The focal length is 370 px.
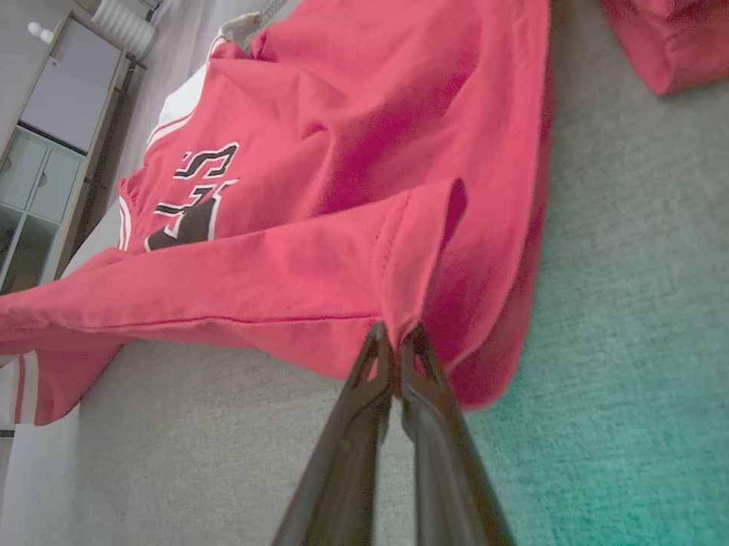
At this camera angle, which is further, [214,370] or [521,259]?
[214,370]

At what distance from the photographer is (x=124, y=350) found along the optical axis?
0.27 metres

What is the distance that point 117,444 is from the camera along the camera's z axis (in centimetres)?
25.0

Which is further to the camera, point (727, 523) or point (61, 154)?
point (61, 154)

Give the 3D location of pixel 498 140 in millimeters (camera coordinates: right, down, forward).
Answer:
(42, -41, 116)

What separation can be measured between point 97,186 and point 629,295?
286.0 cm

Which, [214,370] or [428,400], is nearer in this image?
[428,400]

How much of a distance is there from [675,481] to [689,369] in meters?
0.03

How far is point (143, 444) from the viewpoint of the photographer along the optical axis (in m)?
0.23

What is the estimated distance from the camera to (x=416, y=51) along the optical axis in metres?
0.14

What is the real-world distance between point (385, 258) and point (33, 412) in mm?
300

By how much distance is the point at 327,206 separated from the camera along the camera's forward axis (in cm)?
14.4

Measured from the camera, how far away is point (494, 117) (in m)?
0.12

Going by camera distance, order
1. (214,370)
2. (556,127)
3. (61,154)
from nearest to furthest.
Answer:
(556,127) < (214,370) < (61,154)

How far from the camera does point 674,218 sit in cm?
8.8

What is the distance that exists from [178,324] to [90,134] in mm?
2672

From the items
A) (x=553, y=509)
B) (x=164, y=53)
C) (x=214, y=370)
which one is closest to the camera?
(x=553, y=509)

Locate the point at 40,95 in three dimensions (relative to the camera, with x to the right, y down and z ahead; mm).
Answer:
(-1703, -932, 2089)

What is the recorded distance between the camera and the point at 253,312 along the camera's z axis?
132 millimetres

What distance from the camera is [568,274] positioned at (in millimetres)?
100

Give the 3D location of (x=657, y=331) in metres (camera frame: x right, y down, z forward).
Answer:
(0.071, 0.014, 0.084)

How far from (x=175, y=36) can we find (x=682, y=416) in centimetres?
305.7

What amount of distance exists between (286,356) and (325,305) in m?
0.03
